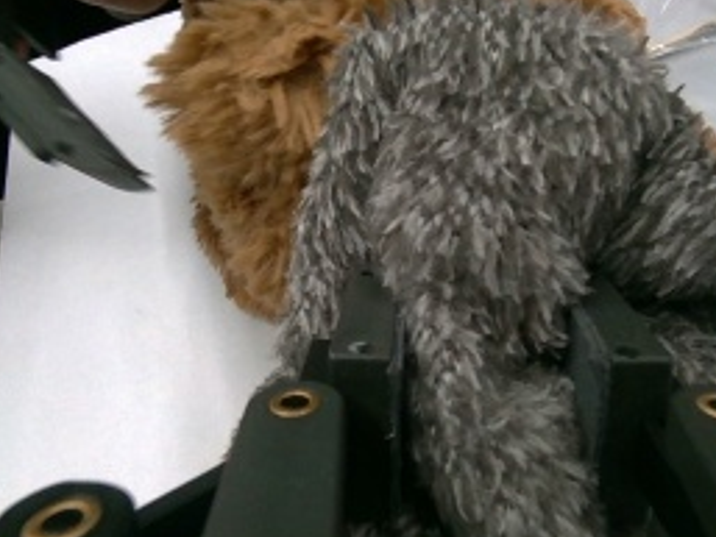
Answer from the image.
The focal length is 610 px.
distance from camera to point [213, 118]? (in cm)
15.7

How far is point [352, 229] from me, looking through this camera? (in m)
0.100

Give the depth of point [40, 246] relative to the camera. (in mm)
330

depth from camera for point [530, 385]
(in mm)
84

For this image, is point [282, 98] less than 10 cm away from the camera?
No

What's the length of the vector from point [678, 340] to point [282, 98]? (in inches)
3.9

